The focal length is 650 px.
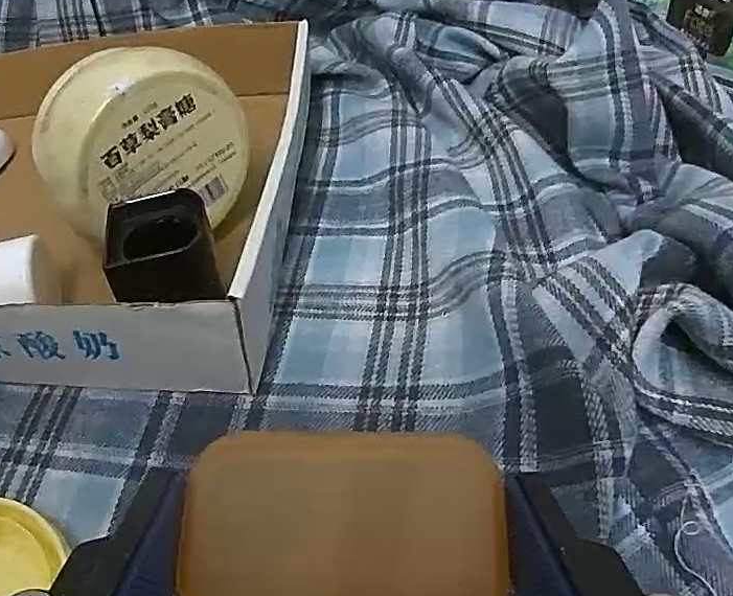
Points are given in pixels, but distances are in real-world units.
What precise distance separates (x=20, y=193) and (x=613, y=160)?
10.29 inches

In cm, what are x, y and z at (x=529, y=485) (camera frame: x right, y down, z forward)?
(2.9, 3.3, 10.7)

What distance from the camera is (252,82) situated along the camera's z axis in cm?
29.9

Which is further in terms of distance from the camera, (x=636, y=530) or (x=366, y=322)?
(x=366, y=322)

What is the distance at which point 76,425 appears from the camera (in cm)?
17.7

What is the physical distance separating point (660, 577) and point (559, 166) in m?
0.164

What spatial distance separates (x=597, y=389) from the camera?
0.158 meters

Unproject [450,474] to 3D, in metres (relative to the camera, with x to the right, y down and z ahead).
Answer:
(0.015, 0.032, 0.112)

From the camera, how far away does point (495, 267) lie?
193 millimetres

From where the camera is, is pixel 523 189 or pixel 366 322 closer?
pixel 366 322

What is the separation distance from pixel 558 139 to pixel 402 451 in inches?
7.35

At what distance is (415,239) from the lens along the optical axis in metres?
0.227

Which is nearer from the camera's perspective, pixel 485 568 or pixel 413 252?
pixel 485 568

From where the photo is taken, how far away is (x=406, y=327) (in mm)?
203

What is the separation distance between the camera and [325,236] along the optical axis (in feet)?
0.776

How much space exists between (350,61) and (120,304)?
0.687 ft

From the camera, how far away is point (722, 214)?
183 mm
